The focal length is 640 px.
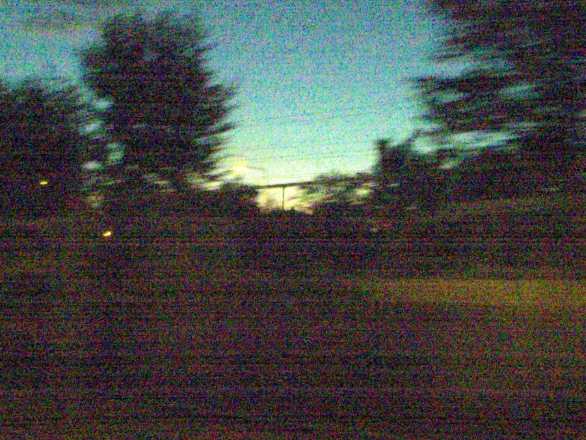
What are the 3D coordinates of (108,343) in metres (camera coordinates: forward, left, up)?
(6.57, 1.93, -1.24)

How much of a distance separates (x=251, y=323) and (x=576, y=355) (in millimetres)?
2433

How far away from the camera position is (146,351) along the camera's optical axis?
222 inches

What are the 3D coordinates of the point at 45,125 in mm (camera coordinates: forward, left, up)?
(22682, 8885, 3242)

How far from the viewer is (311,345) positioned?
5058 mm

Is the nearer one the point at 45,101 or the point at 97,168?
the point at 45,101

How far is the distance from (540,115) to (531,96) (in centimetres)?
87

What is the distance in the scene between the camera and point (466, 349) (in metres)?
4.77

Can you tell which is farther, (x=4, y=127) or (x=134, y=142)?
(x=4, y=127)

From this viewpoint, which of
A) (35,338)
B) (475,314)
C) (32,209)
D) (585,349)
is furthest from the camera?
(32,209)

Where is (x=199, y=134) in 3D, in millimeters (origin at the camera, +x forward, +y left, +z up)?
(20579, 3045, 2652)

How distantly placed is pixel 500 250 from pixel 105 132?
18.3 m

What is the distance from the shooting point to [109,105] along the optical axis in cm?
2234

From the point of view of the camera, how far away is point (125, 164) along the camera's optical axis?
22289 millimetres

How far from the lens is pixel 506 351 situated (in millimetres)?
4523

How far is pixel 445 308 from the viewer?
4863mm

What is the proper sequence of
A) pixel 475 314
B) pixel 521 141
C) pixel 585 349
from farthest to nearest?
pixel 521 141, pixel 475 314, pixel 585 349

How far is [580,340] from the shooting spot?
430cm

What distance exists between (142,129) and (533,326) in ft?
66.6

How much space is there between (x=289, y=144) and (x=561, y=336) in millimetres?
29719

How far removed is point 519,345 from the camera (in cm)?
449

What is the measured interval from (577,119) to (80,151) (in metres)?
17.7

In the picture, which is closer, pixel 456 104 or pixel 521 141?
pixel 521 141
